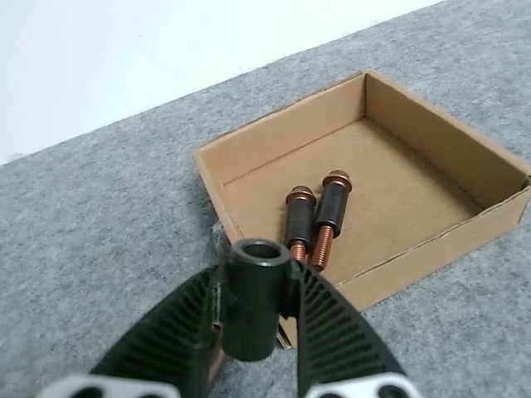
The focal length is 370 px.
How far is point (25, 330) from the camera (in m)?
0.250
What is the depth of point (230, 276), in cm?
11.6
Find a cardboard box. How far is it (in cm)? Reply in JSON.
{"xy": [437, 191], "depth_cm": 24.6}
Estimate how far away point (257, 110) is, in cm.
37.6
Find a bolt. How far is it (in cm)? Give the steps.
Position in the image: (336, 182)
Opposite edges: (315, 217), (341, 223)
Size in the image = sqrt((341 - 315)**2 + (223 - 217)**2) = 27 px
Real size ~ 1.7 cm
Depth = focal length * real size / size in the image = 370 * 1.7 / 27 = 23.3 cm
